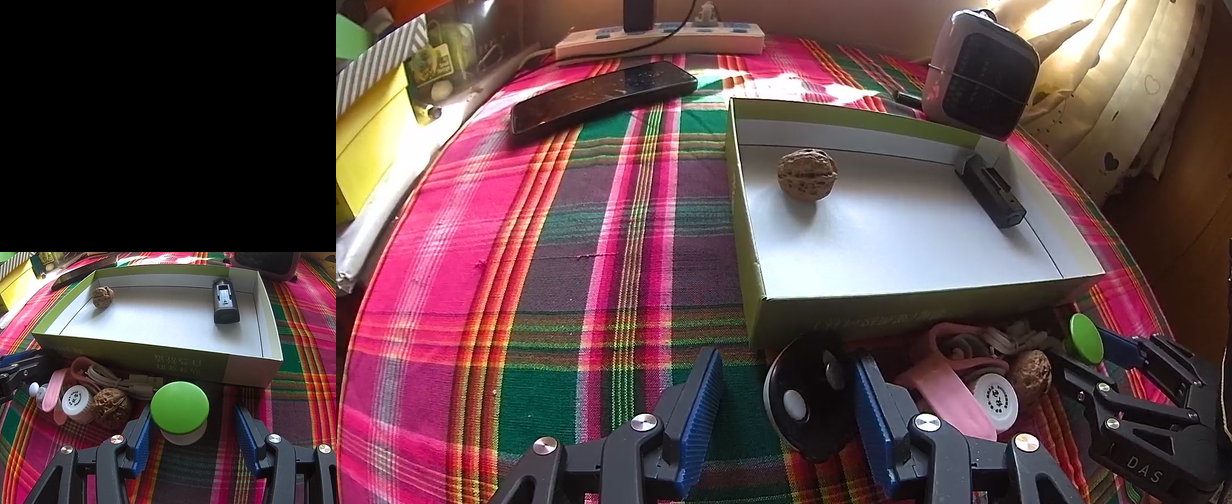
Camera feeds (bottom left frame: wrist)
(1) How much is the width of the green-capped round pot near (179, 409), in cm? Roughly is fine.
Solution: around 3 cm
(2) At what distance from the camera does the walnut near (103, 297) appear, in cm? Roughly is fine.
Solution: around 19 cm
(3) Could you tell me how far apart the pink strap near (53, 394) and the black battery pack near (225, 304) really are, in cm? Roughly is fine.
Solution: around 18 cm
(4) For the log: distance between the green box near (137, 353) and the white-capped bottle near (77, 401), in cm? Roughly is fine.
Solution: around 6 cm
